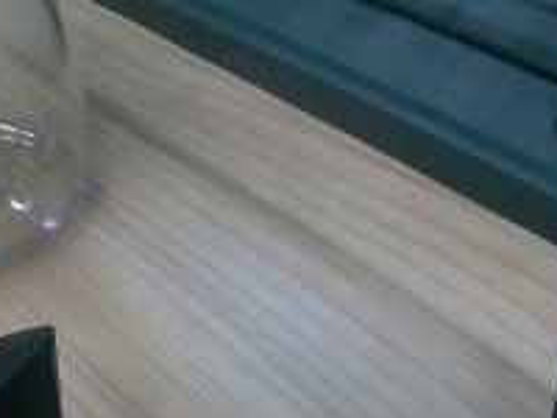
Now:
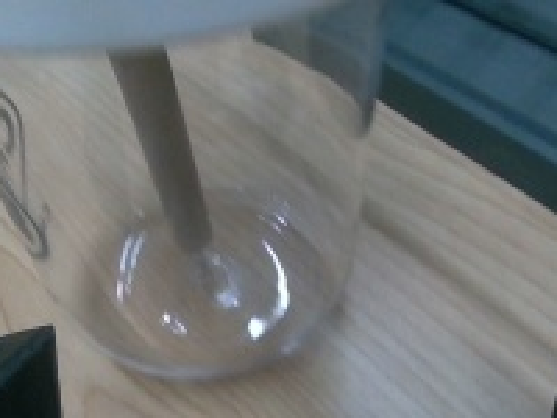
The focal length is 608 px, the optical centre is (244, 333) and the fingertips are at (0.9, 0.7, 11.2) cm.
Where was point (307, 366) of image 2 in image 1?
[63, 250]
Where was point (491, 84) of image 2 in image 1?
out of view
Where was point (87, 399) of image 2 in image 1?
out of view
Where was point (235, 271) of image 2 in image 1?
[1, 184]
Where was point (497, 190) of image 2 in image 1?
[240, 91]
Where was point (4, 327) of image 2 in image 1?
out of view
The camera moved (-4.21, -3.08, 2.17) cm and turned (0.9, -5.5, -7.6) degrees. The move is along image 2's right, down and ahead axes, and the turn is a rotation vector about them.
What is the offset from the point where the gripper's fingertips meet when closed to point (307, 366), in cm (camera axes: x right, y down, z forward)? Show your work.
Match in image 1: (63, 250)
Lens distortion: small
With the camera's turn undone = (63, 250) rotated by (-0.9, 5.5, 7.6) degrees = (137, 243)
Parallax in x = 137 - 307 = -170 px
Pixels from centre = 137 - 244 = -107 px
Depth = (focal length * move right - pixels from centre * move ahead) / parallax = (608 * (-4.21) - (-107) * 2.17) / (-170) = (-2559.68 - (-232.19)) / (-170) = -2327.49 / (-170) = 13.7 cm
Right of the camera = (x - centre x) * depth / focal length = (307 - 244) * 13.7 / 608 = 1.4 cm
Down from the camera = (y - centre y) * depth / focal length = (366 - 333) * 13.7 / 608 = 0.7 cm
From the fingertips = (right, down, depth) - fingertips = (1.4, 0.7, 13.7) - (0.9, 0.7, 11.2) = (0.5, 0.0, 2.5) cm
Would closing now pinch that exact spot? no
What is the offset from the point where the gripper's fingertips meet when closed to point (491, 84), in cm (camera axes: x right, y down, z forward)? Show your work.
Match in image 1: out of view, so can't triangulate
Estimated depth ≈ 17.1 cm
Right of the camera = (x - centre x) * depth / focal length = (491 - 244) * 17.1 / 608 = 6.9 cm
Down from the camera = (y - centre y) * depth / focal length = (84 - 333) * 17.1 / 608 = -7.0 cm
From the fingertips = (right, down, depth) - fingertips = (6.9, -7.0, 17.1) - (0.9, 0.7, 11.2) = (6.0, -7.7, 5.9) cm
Would closing now pinch that exact spot? no
